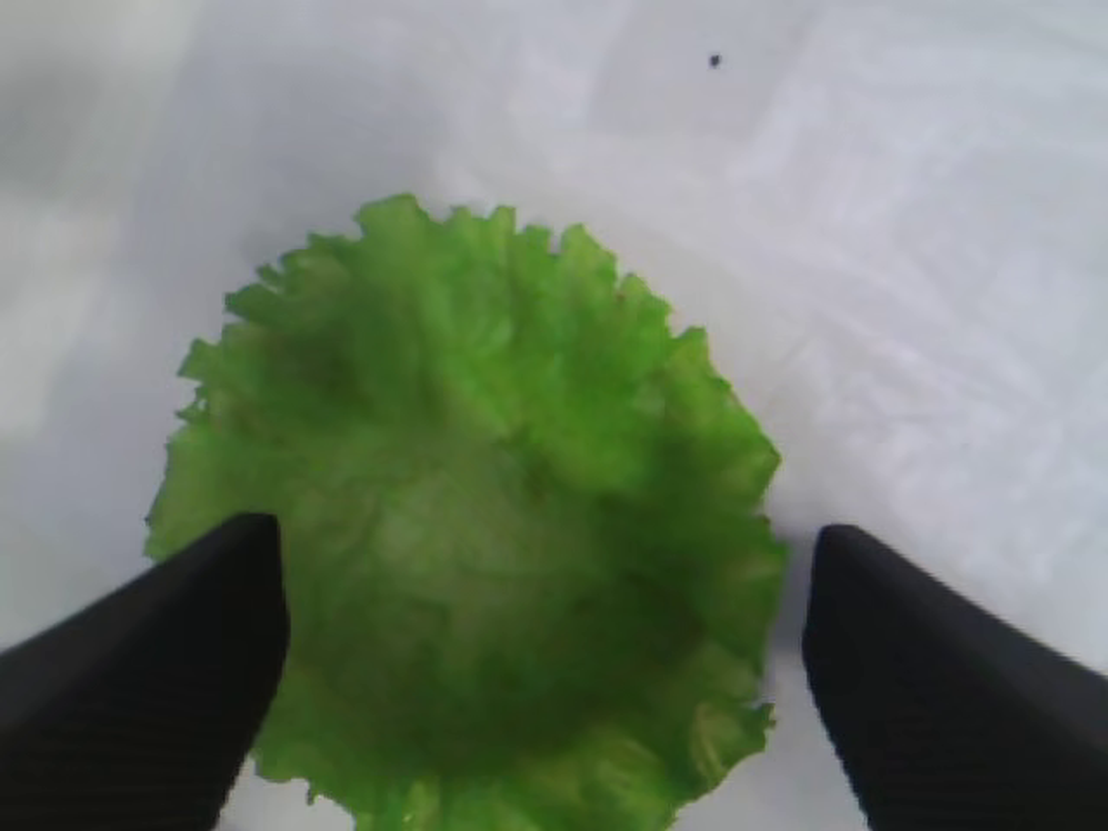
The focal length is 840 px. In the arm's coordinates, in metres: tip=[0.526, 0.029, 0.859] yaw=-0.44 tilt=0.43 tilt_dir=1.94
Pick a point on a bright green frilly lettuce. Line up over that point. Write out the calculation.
Bright green frilly lettuce: at (513, 476)
Where the gripper would land: (591, 531)
Error right in the image ≈ -0.015 m
Error up in the image ≈ 0.008 m
Image right, in the arm's axes = (cos(yaw), sin(yaw)) = (cos(-0.44), sin(-0.44)) = (0.905, -0.426)
Image up, in the arm's axes = (-sin(yaw), cos(yaw)) = (0.426, 0.905)
Move = error right × image right + error up × image up = -0.015 × (0.905, -0.426) + 0.008 × (0.426, 0.905) = (-0.010, 0.014) m
New position = tip + move = (0.526, 0.029) + (-0.010, 0.014) = (0.516, 0.043) m
Distance to move = √((-0.010)² + 0.014²) = 0.017 m
Lined up to begin with (within 0.02 m)? 0.017 < 0.02, so yes
